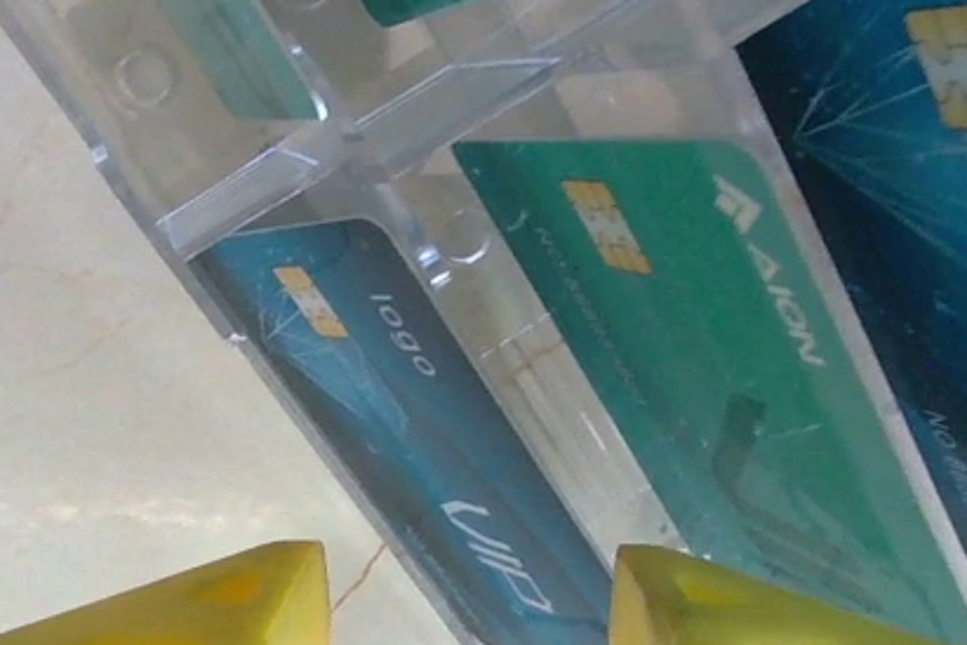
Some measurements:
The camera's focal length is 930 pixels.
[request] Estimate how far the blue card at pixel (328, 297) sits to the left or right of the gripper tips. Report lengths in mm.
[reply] About 18 mm left.
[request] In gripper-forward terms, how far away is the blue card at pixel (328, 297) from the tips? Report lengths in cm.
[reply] About 2.9 cm, forward only.
